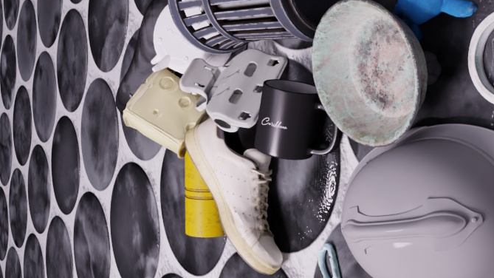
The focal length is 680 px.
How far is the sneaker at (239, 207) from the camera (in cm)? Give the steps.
Opposite edges: (206, 119), (279, 270)
Physical span across the view ≈ 23.9 cm
Apparent span = √((279 − 206)² + (270 − 119)²) = 168 px
Depth = focal length × physical span ÷ apparent span = 680 × 23.9 ÷ 168 = 96.7 cm
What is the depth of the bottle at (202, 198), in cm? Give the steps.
Opposite edges: (188, 154), (189, 236)
Physical span across the view ≈ 13.0 cm
Apparent span = √((189 − 188)² + (236 − 154)²) = 82 px
Depth = focal length × physical span ÷ apparent span = 680 × 13.0 ÷ 82 = 107.8 cm
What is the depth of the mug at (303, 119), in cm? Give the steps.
Opposite edges: (254, 133), (341, 133)
Physical span across the view ≈ 11.1 cm
Apparent span = 341 − 254 = 87 px
Depth = focal length × physical span ÷ apparent span = 680 × 11.1 ÷ 87 = 86.8 cm
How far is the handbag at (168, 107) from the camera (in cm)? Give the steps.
Opposite edges: (137, 88), (198, 124)
Physical span across the view ≈ 11.4 cm
Apparent span = √((198 − 137)² + (124 − 88)²) = 71 px
Depth = focal length × physical span ÷ apparent span = 680 × 11.4 ÷ 71 = 109.2 cm
